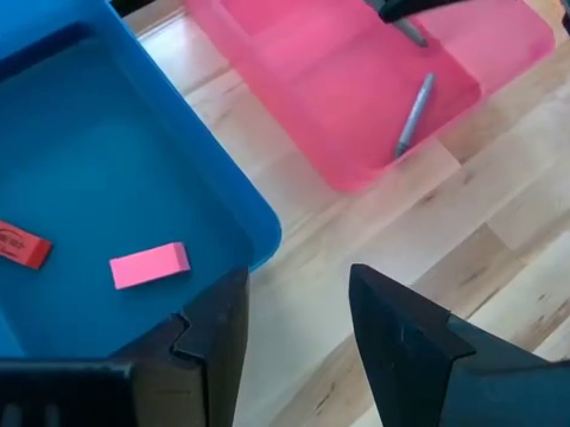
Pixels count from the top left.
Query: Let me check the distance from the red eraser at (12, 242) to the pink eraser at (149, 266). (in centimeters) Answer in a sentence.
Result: The direct distance between the red eraser at (12, 242) and the pink eraser at (149, 266) works out to 9.5 cm.
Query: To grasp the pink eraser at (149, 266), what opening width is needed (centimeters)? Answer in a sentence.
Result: The width of the pink eraser at (149, 266) is 2.1 cm.
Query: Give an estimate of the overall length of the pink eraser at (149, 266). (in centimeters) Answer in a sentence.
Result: The real-world length of the pink eraser at (149, 266) comes to approximately 5.2 cm.
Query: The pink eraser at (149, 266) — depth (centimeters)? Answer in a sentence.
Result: In this image, the depth of the pink eraser at (149, 266) is roughly 26.1 cm.
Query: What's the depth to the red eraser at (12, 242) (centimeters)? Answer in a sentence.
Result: The red eraser at (12, 242) is at a depth of 26.0 cm.
